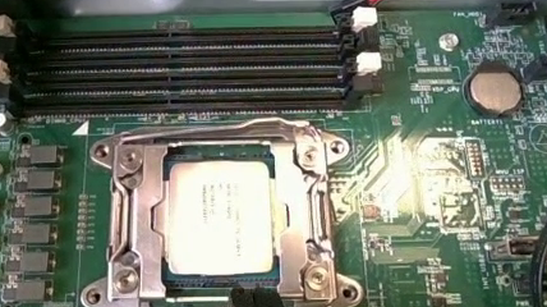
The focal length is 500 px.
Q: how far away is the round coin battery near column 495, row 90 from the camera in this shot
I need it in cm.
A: 20.5 cm
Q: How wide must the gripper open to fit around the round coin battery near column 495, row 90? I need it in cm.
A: 2.3 cm
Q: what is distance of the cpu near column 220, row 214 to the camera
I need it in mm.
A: 190 mm
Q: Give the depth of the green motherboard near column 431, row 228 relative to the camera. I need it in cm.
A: 19.4 cm
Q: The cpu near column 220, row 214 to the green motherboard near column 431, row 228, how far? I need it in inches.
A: 3.2 in
